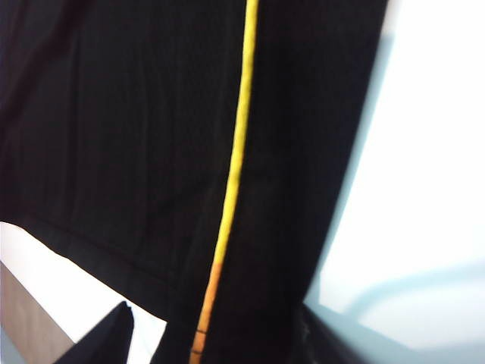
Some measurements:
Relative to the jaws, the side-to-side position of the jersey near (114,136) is 2 inches left.
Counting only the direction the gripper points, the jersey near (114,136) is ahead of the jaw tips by 4 inches.
